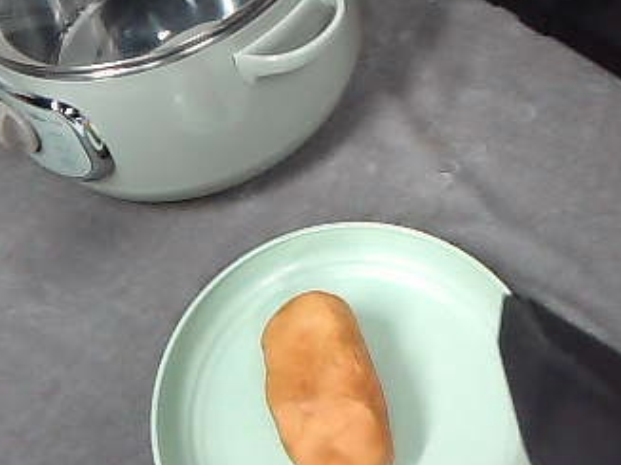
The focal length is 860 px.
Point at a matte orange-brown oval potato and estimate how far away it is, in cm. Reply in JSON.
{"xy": [323, 388], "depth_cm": 40.3}
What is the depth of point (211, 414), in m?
0.456
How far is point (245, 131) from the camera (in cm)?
50.5
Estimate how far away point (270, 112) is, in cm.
50.4
